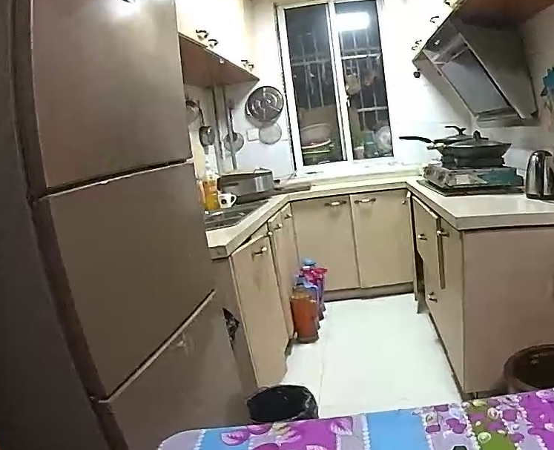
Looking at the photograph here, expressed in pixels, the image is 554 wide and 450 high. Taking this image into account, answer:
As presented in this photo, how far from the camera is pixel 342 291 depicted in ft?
10.389

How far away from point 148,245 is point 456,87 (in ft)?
7.459

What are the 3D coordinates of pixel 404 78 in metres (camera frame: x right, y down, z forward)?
(0.904, -1.158, 3.288)

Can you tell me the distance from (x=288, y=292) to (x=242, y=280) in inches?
33.86

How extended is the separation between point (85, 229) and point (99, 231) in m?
0.037

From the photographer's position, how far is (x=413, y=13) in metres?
2.802

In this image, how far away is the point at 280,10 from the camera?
3.359 m

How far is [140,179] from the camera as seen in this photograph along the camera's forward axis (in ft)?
3.036

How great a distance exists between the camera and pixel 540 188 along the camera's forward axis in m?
1.695

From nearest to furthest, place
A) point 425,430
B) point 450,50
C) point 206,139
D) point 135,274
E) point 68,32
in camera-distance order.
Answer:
point 425,430, point 68,32, point 135,274, point 450,50, point 206,139

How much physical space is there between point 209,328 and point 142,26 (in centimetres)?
76.6

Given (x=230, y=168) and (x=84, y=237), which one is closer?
(x=84, y=237)

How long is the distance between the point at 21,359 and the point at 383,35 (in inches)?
129.97

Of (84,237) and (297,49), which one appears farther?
(297,49)

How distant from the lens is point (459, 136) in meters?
2.407

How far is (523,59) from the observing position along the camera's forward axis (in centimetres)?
190.7

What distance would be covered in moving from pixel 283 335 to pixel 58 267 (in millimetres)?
1801

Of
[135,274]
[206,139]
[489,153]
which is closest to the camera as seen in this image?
[135,274]

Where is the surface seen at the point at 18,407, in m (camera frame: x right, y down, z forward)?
(-0.536, 0.315, 0.760)

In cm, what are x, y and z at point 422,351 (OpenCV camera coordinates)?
(75.8, 65.1, 223.6)

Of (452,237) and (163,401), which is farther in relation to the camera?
(452,237)

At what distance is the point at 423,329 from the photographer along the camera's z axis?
97.70 inches

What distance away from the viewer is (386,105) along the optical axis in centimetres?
347.2
